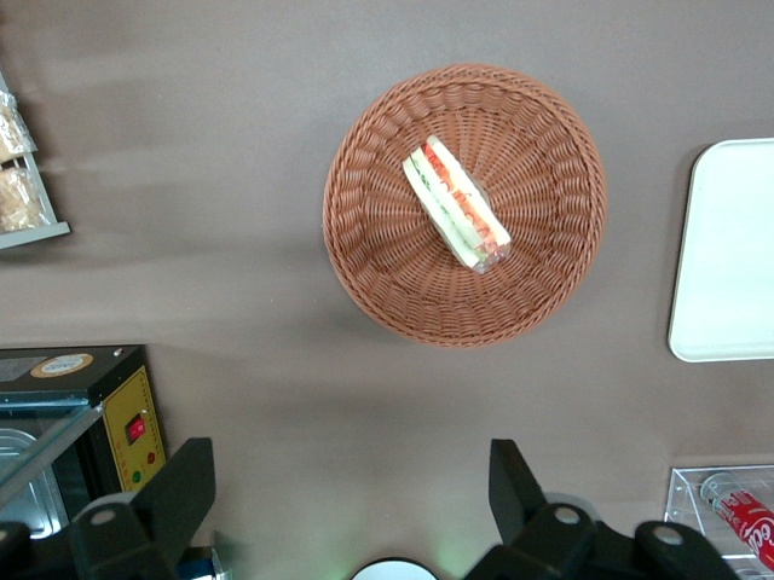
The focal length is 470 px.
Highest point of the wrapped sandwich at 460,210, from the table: 13.3 centimeters
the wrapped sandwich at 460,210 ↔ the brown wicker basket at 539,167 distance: 13.6 centimeters
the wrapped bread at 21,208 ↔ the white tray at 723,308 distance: 81.4 centimeters
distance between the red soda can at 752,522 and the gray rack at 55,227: 88.7 centimeters
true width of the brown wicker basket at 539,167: 29.0 centimeters
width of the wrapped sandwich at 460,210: 5.2 centimeters
